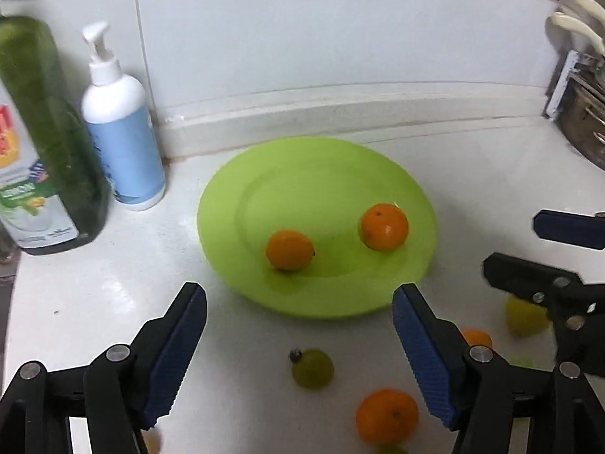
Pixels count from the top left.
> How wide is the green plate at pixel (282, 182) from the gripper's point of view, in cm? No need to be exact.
Approximately 22 centimeters
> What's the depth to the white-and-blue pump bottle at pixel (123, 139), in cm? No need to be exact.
Approximately 25 centimeters
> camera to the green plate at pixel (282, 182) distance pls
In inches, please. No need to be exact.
Approximately 14 inches
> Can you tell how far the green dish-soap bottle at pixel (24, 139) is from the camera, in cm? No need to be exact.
Approximately 18 centimeters
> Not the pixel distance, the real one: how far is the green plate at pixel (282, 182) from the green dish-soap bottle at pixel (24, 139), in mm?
Approximately 250 millimeters
